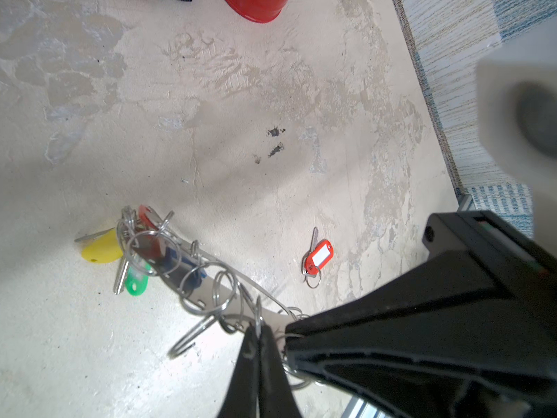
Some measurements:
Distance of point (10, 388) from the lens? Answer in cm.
About 13.0 cm.
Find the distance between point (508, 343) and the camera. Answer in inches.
About 2.9 in.
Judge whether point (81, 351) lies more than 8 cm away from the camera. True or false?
True.
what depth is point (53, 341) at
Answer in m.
About 0.143 m.
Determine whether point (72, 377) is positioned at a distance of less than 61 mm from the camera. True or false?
False.
